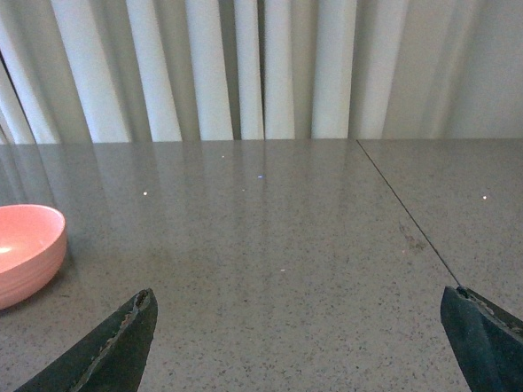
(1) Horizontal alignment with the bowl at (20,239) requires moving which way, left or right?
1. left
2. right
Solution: 1.
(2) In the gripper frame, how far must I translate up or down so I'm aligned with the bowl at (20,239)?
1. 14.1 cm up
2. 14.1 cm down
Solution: 2.
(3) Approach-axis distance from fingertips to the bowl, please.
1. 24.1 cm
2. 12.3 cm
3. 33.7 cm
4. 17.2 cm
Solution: 1.
